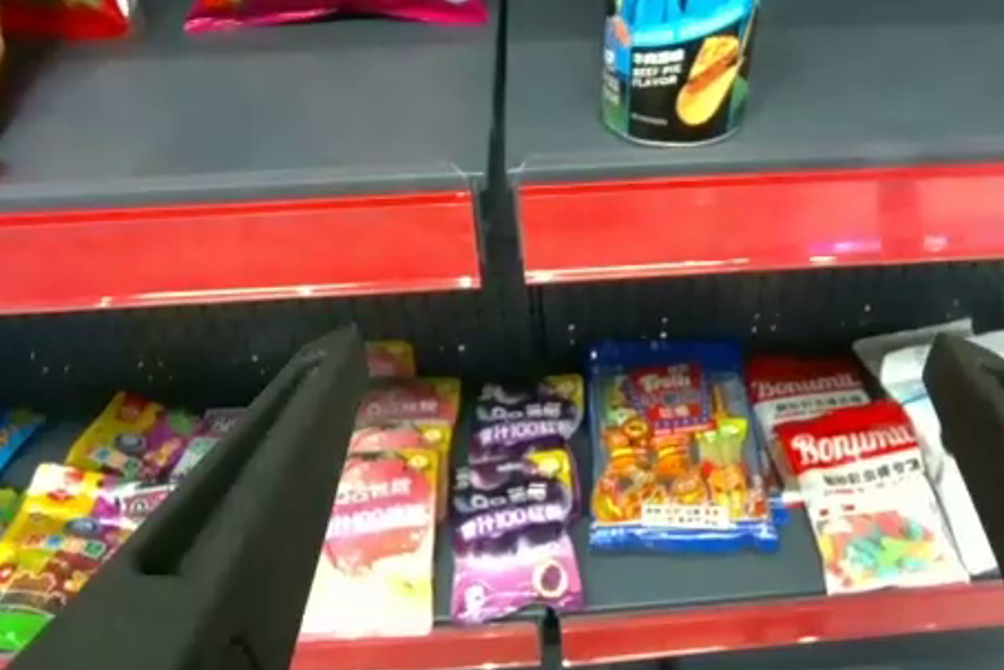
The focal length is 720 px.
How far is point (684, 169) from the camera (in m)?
0.288
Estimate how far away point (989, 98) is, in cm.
32.6
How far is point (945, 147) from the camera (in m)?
0.292
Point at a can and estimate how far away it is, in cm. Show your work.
Location: (677, 40)
Endpoints: (604, 61), (748, 61)
Size in the image = 748 − 604 = 144 px
Physical size ≈ 5.8 cm
Depth = focal length × physical size ÷ size in the image = 720 × 5.8 ÷ 144 = 29.0 cm
